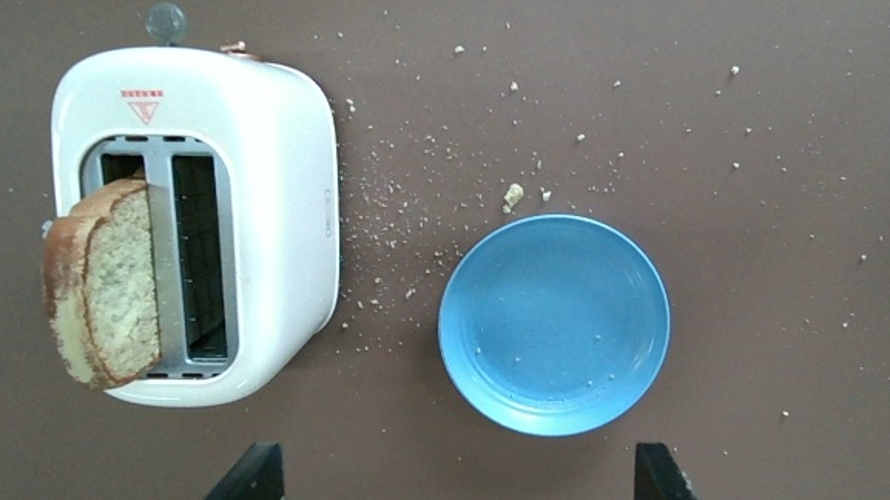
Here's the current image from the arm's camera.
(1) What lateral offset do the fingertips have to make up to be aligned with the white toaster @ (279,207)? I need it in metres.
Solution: 0.127 m to the left
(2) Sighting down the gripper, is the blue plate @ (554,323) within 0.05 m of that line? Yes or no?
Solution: no
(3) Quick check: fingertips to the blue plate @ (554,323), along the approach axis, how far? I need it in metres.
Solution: approximately 0.364 m
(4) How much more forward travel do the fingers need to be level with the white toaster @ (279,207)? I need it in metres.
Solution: approximately 0.215 m
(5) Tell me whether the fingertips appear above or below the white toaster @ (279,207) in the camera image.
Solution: below
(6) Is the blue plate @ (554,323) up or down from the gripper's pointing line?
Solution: down
